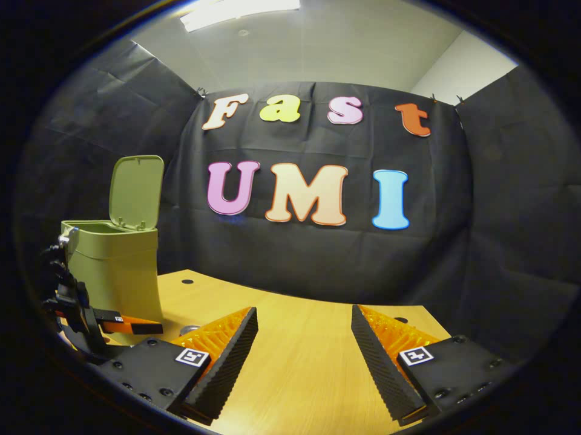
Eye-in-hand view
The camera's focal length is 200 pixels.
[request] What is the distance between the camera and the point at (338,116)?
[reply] 89.2 centimetres
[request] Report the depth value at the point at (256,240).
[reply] 88.1 centimetres
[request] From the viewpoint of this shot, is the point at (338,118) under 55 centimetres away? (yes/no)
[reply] No
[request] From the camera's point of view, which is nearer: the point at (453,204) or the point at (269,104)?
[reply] The point at (453,204)
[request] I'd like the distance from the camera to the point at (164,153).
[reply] 99.8 centimetres
